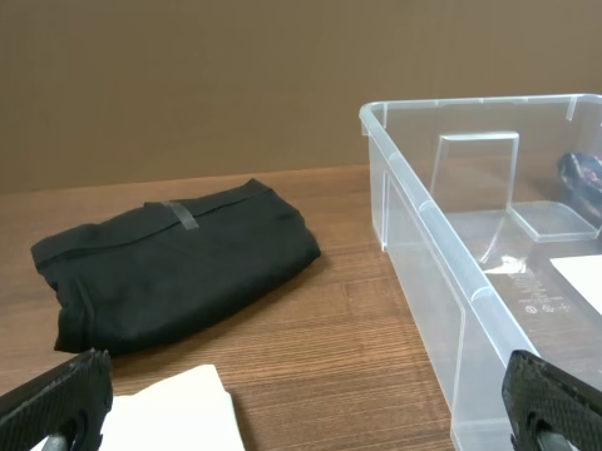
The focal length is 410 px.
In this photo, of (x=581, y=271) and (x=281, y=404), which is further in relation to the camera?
(x=581, y=271)

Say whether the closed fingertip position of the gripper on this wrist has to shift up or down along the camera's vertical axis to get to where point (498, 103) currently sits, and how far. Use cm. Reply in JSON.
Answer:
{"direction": "up", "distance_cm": 16.8}

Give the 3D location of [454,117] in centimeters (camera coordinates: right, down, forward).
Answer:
(16.9, -11.9, 44.3)

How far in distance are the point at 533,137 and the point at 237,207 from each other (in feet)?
1.147

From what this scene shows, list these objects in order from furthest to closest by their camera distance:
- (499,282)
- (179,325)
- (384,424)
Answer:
(499,282)
(179,325)
(384,424)

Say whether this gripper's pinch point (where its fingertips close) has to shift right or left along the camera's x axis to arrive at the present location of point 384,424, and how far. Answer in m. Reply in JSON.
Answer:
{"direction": "right", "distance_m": 0.053}

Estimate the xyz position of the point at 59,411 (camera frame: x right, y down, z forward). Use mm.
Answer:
(-46, 35, 77)

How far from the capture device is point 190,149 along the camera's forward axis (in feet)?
1.954

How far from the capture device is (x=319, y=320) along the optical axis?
349 millimetres

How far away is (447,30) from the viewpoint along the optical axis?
0.539m

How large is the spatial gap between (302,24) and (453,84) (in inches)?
9.12

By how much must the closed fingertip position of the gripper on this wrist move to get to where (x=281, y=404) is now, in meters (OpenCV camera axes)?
(-0.015, 0.090, 0.187)

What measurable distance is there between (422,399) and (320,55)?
440 millimetres

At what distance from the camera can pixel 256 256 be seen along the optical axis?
0.378 metres

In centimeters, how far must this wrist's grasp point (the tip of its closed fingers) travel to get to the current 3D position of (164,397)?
20.3

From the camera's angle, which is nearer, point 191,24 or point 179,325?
point 179,325

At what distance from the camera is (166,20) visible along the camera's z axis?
1.652ft

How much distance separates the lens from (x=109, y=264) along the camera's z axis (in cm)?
34.7

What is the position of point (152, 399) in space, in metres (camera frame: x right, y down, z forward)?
(-0.095, 0.111, 0.261)

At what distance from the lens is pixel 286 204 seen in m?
0.446

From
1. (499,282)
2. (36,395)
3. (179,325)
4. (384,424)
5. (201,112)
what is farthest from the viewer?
(201,112)

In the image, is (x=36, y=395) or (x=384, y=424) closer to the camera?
(x=36, y=395)

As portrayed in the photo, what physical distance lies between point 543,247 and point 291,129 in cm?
35.9

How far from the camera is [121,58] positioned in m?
0.521

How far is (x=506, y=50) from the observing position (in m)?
0.560

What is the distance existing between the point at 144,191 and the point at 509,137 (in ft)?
1.586

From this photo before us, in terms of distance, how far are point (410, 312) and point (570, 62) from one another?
49.0cm
